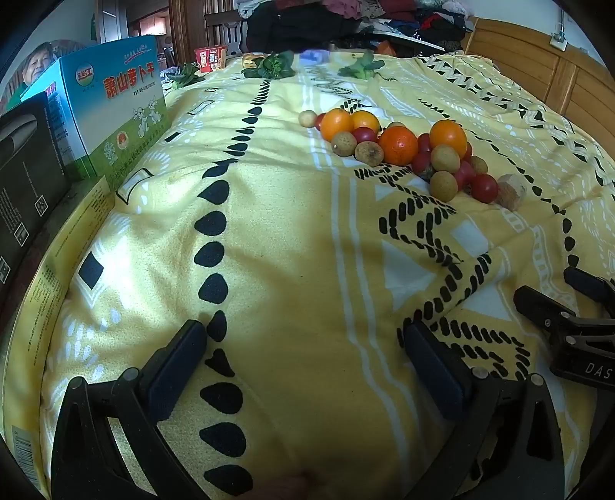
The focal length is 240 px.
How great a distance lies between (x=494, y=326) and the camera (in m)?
0.095

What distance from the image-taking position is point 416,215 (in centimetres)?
12.3

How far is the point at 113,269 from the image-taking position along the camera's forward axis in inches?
4.02

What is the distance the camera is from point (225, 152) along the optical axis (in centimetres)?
17.8

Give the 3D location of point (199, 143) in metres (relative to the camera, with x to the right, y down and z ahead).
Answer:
(-0.106, -0.111, 0.197)

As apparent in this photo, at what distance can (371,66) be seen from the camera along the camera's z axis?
0.455 metres

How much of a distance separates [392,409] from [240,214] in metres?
0.117

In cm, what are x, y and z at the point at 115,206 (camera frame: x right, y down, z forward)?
(-16.4, -4.2, 14.9)

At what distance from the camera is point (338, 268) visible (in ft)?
0.361

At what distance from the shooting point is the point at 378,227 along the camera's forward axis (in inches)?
4.82

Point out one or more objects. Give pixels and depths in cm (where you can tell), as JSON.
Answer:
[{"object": "red noodle cup", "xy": [210, 59]}, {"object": "yellow patterned cloth", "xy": [292, 231], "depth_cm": 12.1}, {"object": "black box", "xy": [27, 173]}, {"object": "wooden headboard", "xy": [538, 69]}]

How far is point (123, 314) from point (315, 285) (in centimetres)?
10.0

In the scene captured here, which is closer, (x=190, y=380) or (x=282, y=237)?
(x=190, y=380)

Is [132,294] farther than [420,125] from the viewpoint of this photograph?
No

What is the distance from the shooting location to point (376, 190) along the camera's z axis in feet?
0.409

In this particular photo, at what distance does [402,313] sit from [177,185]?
14.6 centimetres

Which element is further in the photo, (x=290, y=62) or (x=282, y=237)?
(x=290, y=62)

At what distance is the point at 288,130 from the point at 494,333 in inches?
10.09
